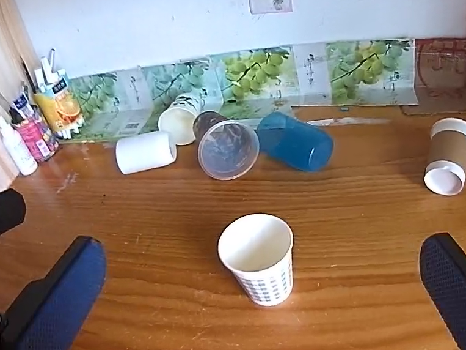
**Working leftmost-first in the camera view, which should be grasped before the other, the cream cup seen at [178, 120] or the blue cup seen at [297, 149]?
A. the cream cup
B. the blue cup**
A

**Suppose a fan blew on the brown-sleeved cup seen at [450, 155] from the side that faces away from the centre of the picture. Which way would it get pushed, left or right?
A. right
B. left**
B

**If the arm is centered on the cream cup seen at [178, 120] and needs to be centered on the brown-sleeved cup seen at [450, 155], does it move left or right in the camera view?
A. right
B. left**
A

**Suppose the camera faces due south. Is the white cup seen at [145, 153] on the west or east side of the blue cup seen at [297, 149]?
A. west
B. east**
B

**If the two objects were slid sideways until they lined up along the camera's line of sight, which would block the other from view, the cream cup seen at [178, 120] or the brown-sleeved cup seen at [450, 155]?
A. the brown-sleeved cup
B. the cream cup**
A

